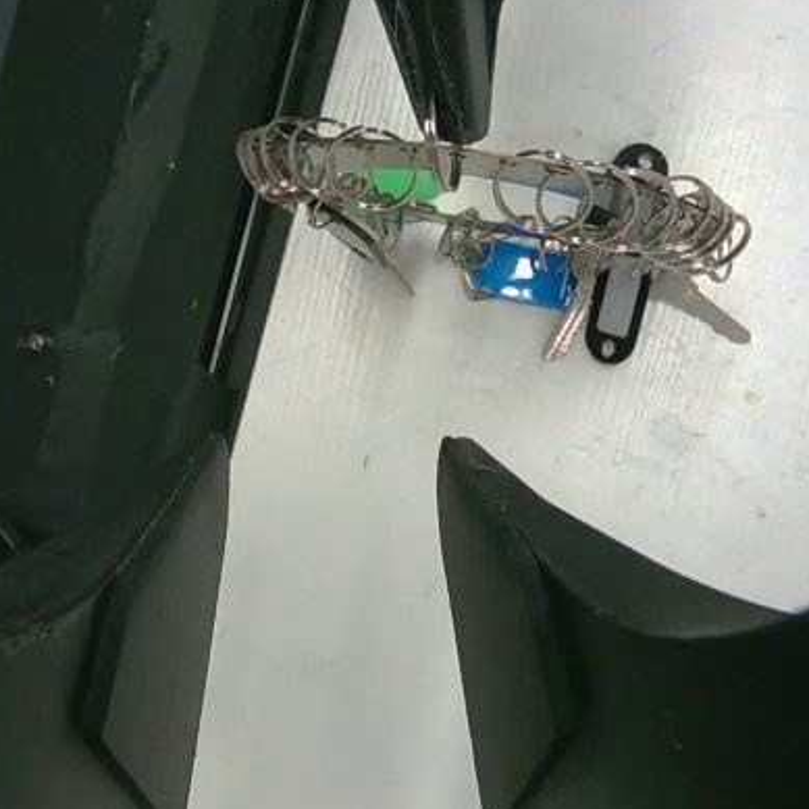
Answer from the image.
**Question:** Which side of the green key at (x=402, y=184), right or left, should a spoon go if it must sit between the green key at (x=402, y=184) and the black tag at (x=614, y=310) in the picture?
**Answer:** right

**Question:** If you cut out the black tag at (x=614, y=310) and the green key at (x=402, y=184) and pasted them in a row reversing their left-to-right order, which would be leftmost, the black tag at (x=614, y=310) or the green key at (x=402, y=184)?
**Answer:** the black tag

**Question:** In a camera coordinate system whose z axis points into the scene, would the green key at (x=402, y=184) sit at a higher z than the blue key at (x=523, y=273)?
**Answer:** no

